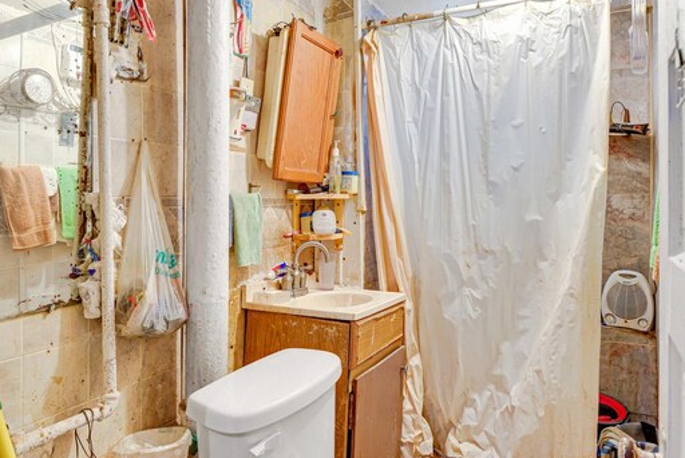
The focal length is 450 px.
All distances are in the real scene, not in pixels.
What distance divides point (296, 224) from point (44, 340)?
123 centimetres

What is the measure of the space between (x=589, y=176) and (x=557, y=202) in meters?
0.16

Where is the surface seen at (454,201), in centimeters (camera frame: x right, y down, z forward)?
(54, -13, 217)

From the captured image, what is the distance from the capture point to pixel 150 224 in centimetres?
146

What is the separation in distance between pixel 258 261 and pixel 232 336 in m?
0.33

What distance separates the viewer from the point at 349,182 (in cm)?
228

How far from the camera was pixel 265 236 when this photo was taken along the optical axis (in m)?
2.09

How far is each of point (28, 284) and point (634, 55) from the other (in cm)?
189

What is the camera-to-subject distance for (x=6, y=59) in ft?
3.79

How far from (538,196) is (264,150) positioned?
1.24 meters

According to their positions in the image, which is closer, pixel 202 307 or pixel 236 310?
pixel 202 307

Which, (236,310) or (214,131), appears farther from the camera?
(236,310)

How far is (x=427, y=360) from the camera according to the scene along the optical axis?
2.21 meters

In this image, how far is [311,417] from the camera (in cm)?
123

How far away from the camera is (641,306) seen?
84.6 inches

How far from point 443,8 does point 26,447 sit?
8.23 ft

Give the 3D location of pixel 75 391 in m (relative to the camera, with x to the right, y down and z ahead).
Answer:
(-0.78, 0.48, 1.31)

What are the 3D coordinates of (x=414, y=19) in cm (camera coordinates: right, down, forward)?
(36, -104, 227)

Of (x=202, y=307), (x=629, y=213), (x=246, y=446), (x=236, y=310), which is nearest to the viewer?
(x=246, y=446)

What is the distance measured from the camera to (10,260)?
117 cm

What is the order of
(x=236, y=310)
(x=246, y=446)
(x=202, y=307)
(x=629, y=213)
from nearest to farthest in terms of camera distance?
1. (x=246, y=446)
2. (x=202, y=307)
3. (x=236, y=310)
4. (x=629, y=213)

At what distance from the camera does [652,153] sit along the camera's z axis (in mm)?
2060
